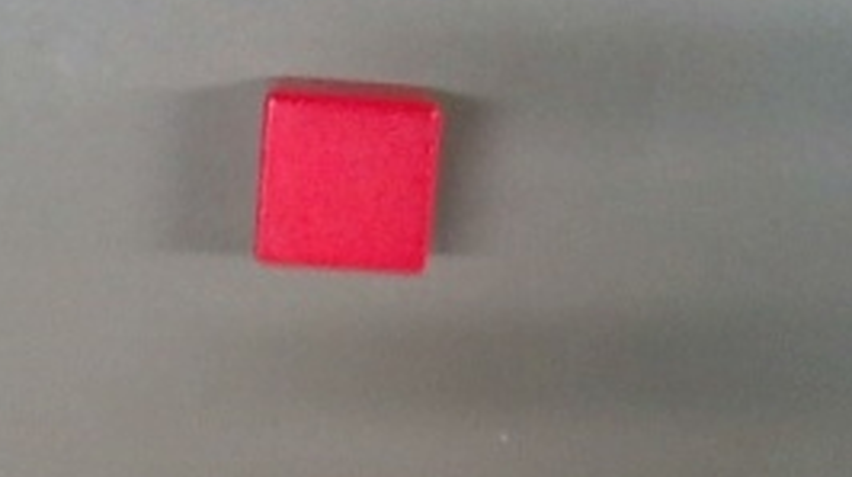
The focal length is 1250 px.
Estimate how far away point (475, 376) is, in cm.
42.2
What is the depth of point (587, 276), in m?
0.411
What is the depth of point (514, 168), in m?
0.401
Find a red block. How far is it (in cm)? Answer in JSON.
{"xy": [353, 148], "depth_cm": 35.2}
